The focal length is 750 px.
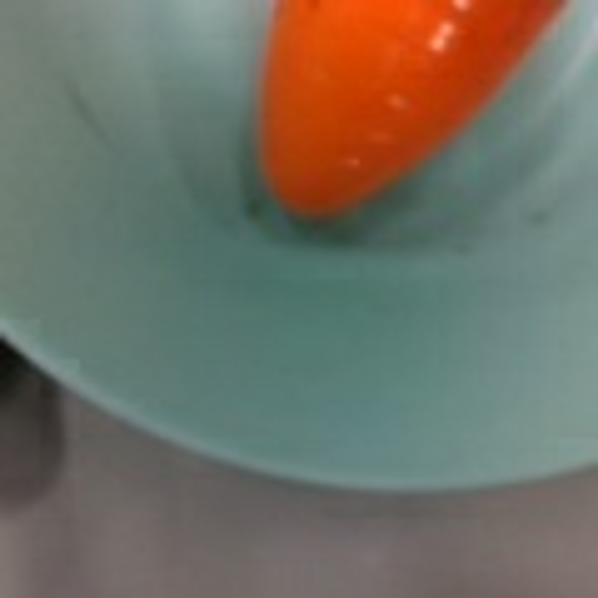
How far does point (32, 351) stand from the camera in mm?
88

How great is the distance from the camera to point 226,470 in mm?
155

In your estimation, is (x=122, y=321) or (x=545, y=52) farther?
(x=545, y=52)

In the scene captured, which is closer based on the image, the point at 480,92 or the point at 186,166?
the point at 480,92

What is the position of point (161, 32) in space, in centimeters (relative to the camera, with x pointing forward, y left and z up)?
(11.7, 2.5, 4.5)

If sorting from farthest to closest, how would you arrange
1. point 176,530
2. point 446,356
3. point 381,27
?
point 176,530
point 446,356
point 381,27

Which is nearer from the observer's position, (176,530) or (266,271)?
(266,271)

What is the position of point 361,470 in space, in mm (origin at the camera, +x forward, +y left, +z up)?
(97, -5, -19)

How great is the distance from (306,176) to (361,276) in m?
0.025

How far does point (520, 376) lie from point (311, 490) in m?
0.064

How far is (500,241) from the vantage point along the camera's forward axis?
12.6 cm

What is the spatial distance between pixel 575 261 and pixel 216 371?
60mm

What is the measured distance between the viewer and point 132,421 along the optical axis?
0.092 metres

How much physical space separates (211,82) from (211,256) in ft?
0.091

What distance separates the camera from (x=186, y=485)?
15.6 cm

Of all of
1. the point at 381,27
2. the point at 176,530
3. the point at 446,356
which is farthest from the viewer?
the point at 176,530

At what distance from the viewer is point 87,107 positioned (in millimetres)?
111

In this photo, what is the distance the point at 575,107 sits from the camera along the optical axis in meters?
0.124

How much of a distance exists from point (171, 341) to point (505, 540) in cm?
9.6

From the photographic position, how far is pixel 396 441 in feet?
0.333

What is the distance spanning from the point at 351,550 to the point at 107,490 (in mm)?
53

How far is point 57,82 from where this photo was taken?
4.25 inches

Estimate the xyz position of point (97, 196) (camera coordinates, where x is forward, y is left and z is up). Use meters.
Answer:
(0.108, 0.032, 0.018)
